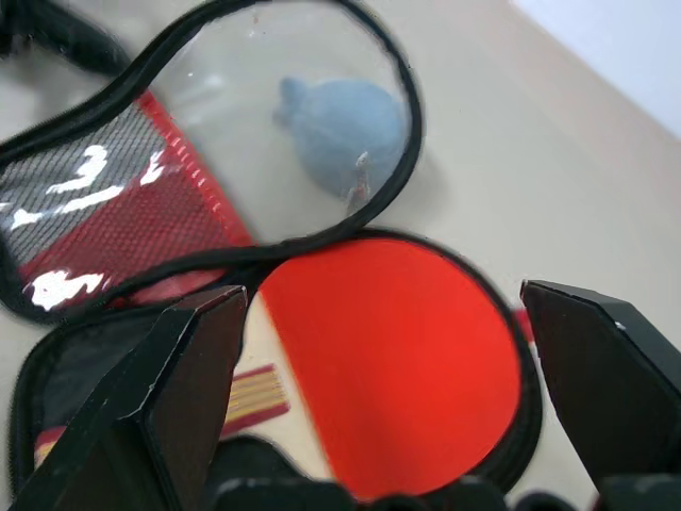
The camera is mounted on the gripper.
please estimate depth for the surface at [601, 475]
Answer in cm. 7.3 centimeters
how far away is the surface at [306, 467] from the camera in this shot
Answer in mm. 183 millimeters
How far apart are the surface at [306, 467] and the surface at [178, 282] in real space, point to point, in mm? 109 millimeters
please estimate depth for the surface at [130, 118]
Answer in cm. 25.8 centimeters
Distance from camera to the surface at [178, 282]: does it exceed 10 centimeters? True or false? true
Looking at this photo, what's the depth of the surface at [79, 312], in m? 0.204 meters
